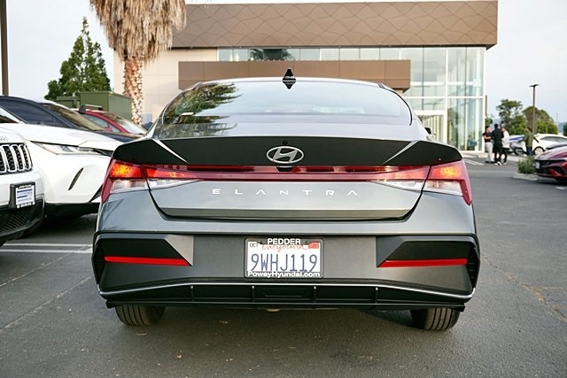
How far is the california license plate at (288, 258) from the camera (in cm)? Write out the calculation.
Edges: (245, 257), (321, 258)
Actual size ≈ 30.3 cm
Size in pixels = √((321 − 245)² + (258 − 257)²) = 76 px
Focal length ≈ 630 px
Distance = focal length × actual size ÷ size in pixels = 630 × 30.3 ÷ 76 = 251.2 cm
